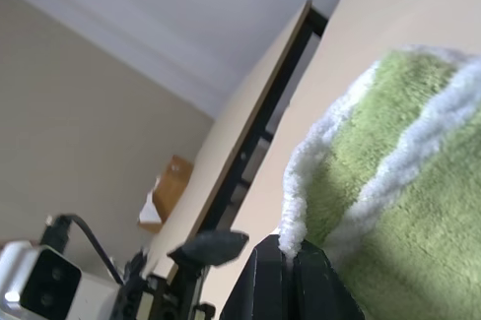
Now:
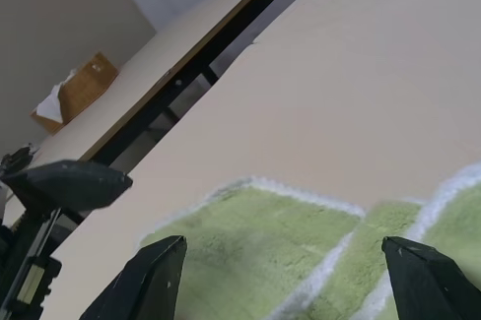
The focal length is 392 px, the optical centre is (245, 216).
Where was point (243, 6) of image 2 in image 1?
[279, 72]
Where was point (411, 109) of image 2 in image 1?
hidden
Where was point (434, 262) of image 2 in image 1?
on the gripper
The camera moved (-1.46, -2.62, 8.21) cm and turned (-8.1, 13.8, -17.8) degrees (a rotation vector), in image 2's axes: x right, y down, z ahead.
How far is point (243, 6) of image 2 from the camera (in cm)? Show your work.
Same point in image 1: (279, 72)
Lens distortion: small
Corrected for the turn = (279, 72) rotated by (8.1, -13.8, 17.8) degrees = (239, 11)
Parallax in y = 11 - 6 = 5 px, too small to triangulate
Depth ≈ 114.2 cm
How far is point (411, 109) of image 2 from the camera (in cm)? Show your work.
Same point in image 1: hidden, so can't triangulate
Depth ≈ 28.3 cm
